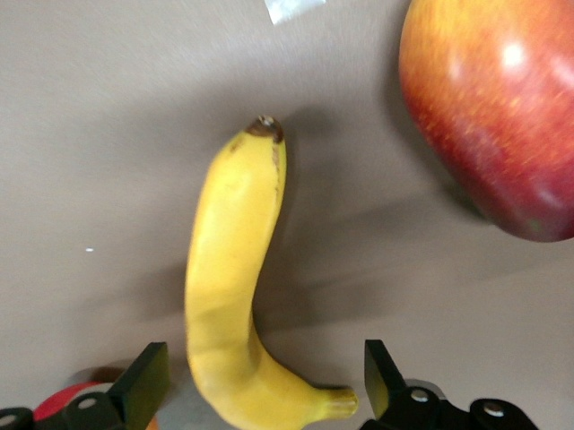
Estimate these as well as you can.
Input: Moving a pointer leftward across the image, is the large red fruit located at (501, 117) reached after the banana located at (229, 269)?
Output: no
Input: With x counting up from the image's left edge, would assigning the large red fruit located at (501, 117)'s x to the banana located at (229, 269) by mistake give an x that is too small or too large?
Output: too large
